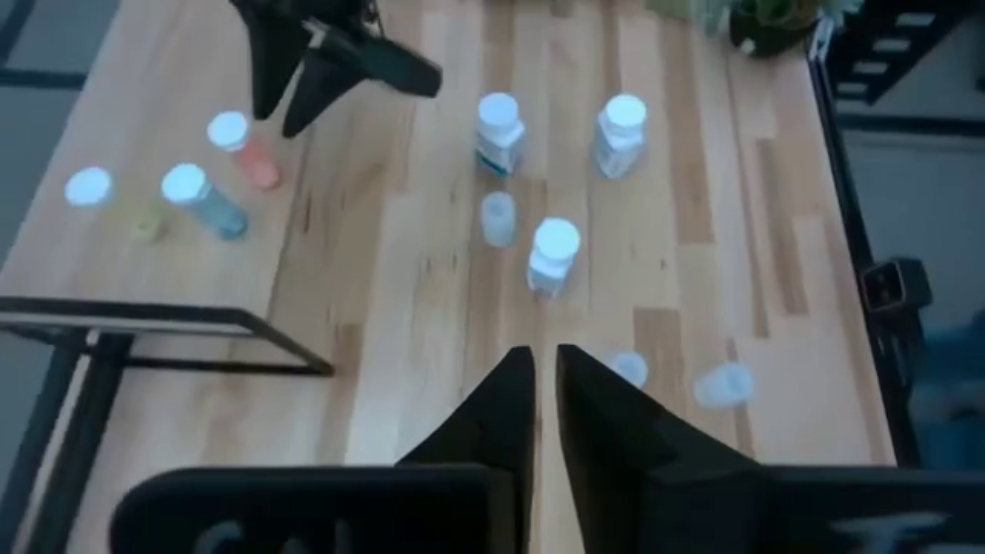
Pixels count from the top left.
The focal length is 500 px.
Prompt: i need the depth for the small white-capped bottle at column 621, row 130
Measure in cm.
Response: 48.4 cm, roughly.

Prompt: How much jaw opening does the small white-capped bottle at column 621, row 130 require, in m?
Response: Best guess: 0.047 m.

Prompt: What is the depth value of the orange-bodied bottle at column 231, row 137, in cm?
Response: The depth is 32.3 cm.

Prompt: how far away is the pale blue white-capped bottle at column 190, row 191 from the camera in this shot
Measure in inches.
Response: About 12.2 in from the camera.

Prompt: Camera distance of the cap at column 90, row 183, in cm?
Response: Around 31.0 cm.

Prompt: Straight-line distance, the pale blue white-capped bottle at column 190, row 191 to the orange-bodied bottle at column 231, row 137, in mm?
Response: Around 44 mm.

